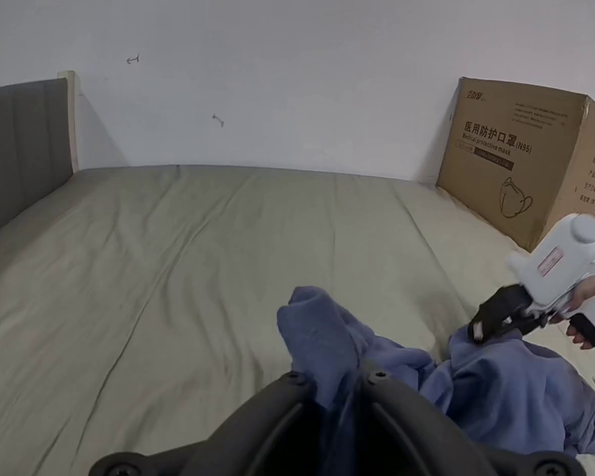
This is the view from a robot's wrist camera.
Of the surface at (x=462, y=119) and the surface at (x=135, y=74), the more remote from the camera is the surface at (x=462, y=119).
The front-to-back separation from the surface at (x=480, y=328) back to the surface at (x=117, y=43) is 0.464 m.
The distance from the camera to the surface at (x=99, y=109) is 0.852 m.
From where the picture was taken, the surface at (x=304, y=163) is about 1.074 m away.
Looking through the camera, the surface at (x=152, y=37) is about 0.767 m away.
